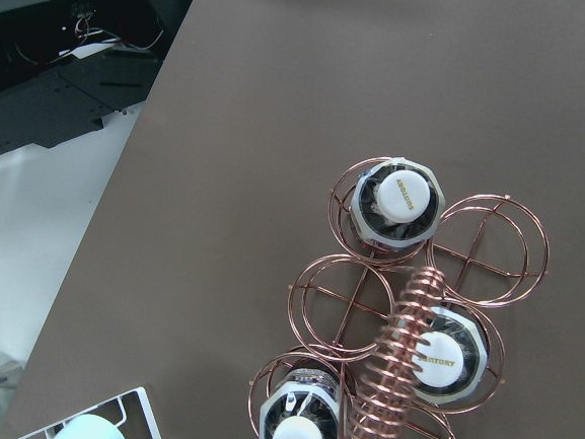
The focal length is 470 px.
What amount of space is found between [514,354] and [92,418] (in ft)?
1.329

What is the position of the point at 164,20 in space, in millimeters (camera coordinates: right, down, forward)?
(-170, -265, 631)

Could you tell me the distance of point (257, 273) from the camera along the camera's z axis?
1.690 feet

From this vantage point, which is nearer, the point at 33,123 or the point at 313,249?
the point at 313,249

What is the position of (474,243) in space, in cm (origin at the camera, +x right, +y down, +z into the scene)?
(18.2, 2.4, 47.4)

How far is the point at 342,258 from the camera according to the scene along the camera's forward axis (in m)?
0.497

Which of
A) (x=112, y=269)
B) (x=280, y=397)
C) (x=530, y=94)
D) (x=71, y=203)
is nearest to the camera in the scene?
(x=280, y=397)

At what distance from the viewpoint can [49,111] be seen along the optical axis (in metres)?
0.683

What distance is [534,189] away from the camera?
1.546 feet

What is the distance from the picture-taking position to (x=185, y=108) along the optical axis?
1.853 ft

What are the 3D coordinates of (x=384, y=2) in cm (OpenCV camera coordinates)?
(10.3, -24.2, 53.4)

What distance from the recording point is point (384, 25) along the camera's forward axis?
20.87 inches

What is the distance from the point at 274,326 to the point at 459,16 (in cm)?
38.8

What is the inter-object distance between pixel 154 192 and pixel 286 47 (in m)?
0.229

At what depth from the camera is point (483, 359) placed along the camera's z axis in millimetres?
348

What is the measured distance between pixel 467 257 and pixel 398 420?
0.212m

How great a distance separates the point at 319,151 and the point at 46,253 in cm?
44.5

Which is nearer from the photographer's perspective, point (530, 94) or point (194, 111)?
point (530, 94)

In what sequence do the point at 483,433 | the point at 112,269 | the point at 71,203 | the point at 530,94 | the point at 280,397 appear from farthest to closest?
the point at 71,203 → the point at 112,269 → the point at 530,94 → the point at 483,433 → the point at 280,397

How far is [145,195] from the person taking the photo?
55.8cm

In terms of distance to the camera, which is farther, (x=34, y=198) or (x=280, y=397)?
(x=34, y=198)

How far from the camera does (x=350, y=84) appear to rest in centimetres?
52.7

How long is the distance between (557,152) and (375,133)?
179 mm
